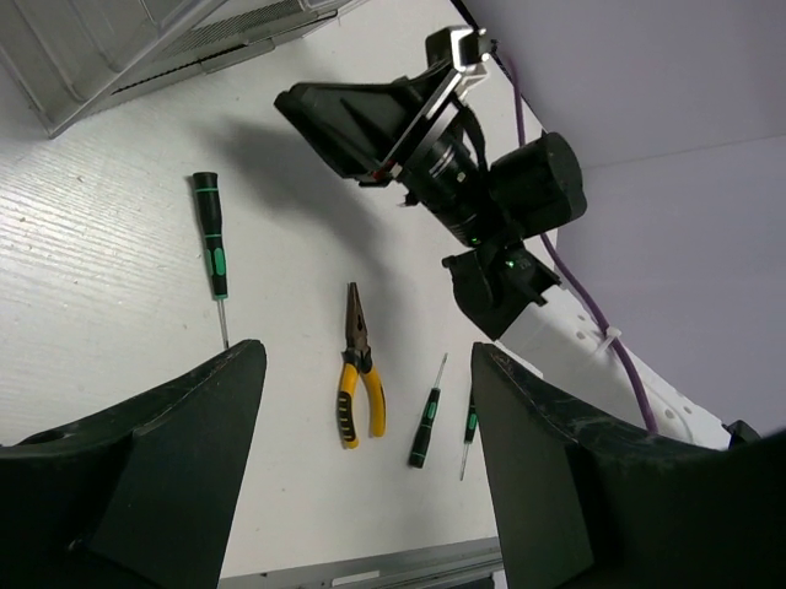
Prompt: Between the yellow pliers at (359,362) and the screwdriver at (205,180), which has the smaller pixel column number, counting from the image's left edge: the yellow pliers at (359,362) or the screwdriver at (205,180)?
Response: the screwdriver

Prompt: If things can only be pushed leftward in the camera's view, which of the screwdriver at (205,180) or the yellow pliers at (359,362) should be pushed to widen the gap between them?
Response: the screwdriver

